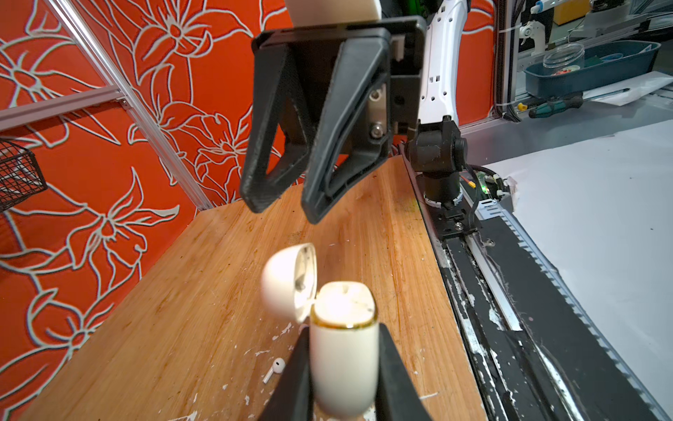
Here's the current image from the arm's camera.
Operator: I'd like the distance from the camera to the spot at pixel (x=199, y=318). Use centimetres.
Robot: 43.1cm
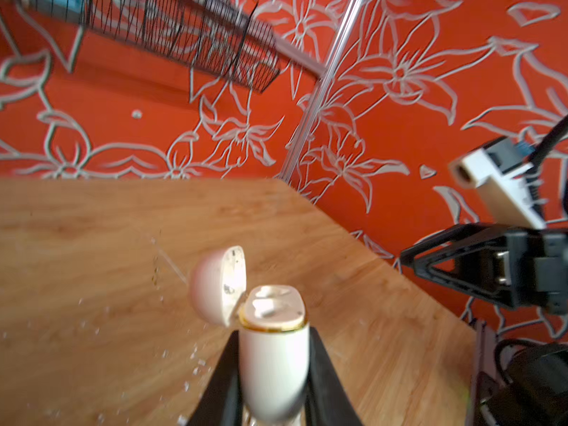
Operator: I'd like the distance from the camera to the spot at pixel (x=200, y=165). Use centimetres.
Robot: 70.1cm
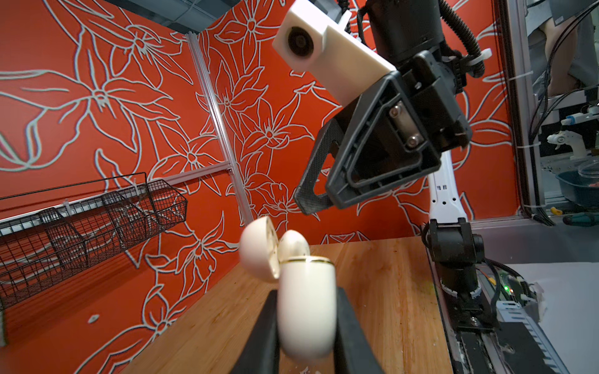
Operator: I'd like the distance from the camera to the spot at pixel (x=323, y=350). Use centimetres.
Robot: 6.7cm
